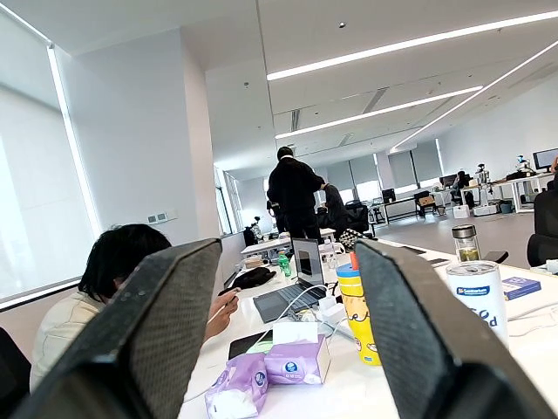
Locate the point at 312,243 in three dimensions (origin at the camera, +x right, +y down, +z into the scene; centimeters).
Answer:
(10.9, 6.1, 102.7)

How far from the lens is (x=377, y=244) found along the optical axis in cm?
8.5

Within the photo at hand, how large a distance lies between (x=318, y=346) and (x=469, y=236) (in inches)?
23.75

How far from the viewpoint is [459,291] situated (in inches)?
19.59

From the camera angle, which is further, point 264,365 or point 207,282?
point 264,365

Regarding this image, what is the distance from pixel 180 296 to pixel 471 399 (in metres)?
0.067

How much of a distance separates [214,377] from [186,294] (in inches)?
27.33

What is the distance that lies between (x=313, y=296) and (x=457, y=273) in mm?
597

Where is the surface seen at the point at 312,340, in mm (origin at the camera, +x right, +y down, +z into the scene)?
(61, 244, 574)

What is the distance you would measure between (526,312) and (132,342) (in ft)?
2.673

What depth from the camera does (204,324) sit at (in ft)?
0.280

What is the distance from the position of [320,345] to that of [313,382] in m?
0.071

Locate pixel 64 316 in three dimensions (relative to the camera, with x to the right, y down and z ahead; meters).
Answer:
(-0.599, 0.238, 0.716)

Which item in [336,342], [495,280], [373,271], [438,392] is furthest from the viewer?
[336,342]

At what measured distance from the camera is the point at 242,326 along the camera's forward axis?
941 millimetres

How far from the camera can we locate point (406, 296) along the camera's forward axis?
63mm

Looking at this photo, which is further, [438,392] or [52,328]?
[52,328]

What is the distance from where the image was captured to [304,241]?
1103 millimetres

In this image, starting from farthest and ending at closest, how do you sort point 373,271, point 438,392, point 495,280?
point 495,280 > point 373,271 > point 438,392

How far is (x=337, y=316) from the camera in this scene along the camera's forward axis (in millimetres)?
728

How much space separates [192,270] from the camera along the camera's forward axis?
7.7cm

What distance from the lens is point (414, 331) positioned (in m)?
0.060

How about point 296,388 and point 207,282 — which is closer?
point 207,282
